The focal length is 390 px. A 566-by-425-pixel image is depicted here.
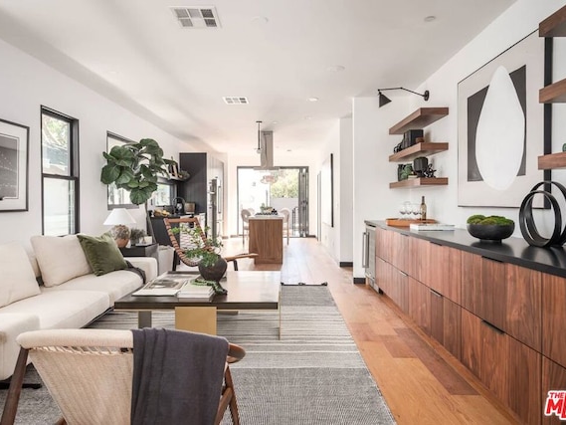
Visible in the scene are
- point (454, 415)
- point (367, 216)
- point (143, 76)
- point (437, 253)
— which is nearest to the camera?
point (454, 415)

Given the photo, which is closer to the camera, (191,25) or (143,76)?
(191,25)

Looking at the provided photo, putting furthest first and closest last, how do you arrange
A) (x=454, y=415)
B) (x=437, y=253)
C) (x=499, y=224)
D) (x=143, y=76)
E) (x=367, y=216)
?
(x=367, y=216) → (x=143, y=76) → (x=437, y=253) → (x=499, y=224) → (x=454, y=415)

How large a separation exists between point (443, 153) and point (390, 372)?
8.53 ft

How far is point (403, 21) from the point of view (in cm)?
318

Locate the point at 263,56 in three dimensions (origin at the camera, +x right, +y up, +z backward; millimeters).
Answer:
(-201, 1566, -3905)

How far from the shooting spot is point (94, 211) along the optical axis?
202 inches

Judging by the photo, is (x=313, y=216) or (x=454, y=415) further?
(x=313, y=216)

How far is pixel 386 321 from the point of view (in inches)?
151

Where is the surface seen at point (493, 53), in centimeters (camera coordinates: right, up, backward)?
(173, 131, -325)

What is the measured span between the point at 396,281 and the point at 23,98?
4.10m

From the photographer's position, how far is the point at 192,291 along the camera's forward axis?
2954mm

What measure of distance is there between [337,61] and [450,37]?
1.08 meters

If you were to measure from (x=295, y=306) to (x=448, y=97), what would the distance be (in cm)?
279

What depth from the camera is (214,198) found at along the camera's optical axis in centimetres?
1013

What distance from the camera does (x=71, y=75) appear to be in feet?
14.3

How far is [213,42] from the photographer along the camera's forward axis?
3.54 meters

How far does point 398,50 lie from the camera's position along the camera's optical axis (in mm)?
3805

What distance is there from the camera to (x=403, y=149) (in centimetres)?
491

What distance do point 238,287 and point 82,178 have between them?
2.79m

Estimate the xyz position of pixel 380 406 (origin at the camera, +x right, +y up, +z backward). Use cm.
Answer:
(55, -110, -223)

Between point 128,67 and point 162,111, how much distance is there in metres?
2.20

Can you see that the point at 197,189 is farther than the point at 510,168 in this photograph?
Yes
